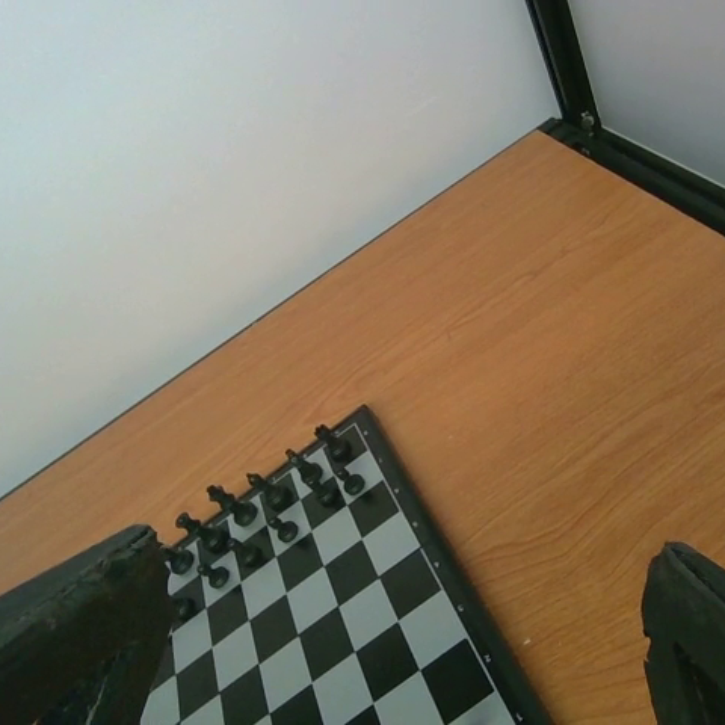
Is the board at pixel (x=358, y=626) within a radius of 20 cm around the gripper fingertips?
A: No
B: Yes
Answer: A: No
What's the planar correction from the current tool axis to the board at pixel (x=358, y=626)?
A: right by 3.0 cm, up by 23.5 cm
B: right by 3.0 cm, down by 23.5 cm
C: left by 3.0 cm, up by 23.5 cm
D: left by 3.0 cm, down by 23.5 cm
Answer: D: left by 3.0 cm, down by 23.5 cm
